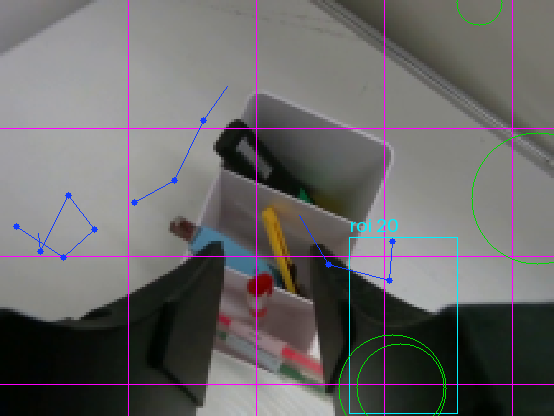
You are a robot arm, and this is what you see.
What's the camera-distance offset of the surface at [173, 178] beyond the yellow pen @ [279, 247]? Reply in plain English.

Roughly 9.0 cm.

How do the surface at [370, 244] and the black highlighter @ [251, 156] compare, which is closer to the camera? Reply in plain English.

The black highlighter @ [251, 156] is closest.

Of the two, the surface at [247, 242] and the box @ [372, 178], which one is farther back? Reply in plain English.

the surface at [247, 242]

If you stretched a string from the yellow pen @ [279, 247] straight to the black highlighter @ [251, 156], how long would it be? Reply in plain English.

Straight line: 6.5 cm.

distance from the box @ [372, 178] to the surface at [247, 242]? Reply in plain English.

Roughly 11.8 cm in a straight line.

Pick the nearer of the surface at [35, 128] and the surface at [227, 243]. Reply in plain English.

The surface at [227, 243], it seems.

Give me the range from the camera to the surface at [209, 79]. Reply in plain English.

36.3 cm from the camera.

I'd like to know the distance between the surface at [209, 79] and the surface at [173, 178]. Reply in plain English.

Straight line: 12.3 cm.

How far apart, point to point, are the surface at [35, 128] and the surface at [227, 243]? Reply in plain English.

My estimate is 24.0 cm.

